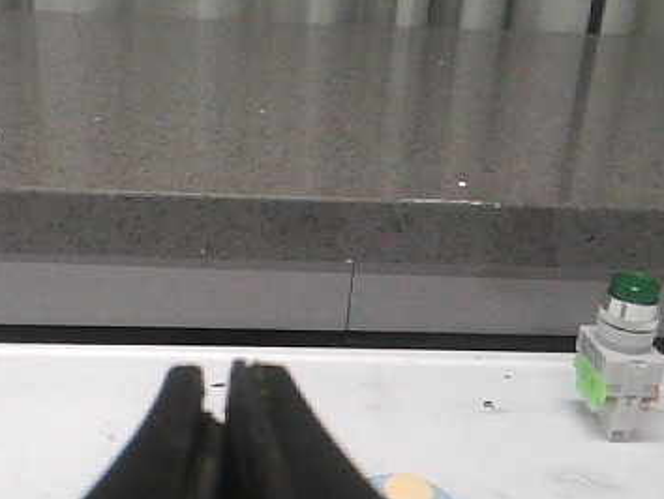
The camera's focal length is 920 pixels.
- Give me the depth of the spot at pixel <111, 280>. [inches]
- About 20.7 inches.
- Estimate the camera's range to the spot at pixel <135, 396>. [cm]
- About 48.3 centimetres.
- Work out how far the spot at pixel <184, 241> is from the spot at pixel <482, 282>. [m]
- About 0.178 metres.
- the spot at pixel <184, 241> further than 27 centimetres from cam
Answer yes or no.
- Yes.
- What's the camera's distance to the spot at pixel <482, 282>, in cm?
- About 55.6 centimetres.
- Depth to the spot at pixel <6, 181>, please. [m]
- About 0.495 metres.
